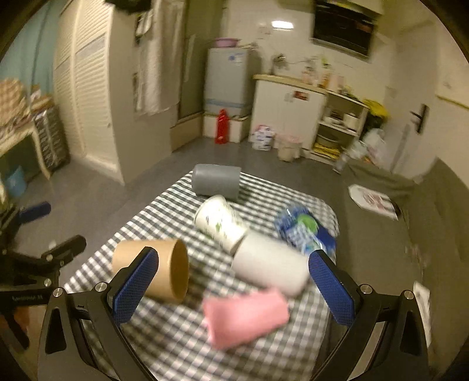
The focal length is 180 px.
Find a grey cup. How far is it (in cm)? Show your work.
Pixel: (216, 183)
Edge pixels: (191, 180), (239, 184)
Apparent span = √((239 - 191)² + (184 - 180)²) = 48 px
Real span ≈ 10.1 cm
Distance = focal length · real span / apparent span = 180 · 10.1 / 48 = 37.9 cm
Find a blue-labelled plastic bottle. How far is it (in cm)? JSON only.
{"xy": [304, 231], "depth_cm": 27.1}
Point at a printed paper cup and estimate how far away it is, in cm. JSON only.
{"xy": [220, 223], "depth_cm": 27.4}
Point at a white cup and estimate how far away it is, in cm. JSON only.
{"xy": [270, 270], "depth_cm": 21.3}
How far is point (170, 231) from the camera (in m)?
0.312
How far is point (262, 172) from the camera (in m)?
1.525
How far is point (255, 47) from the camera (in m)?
1.649
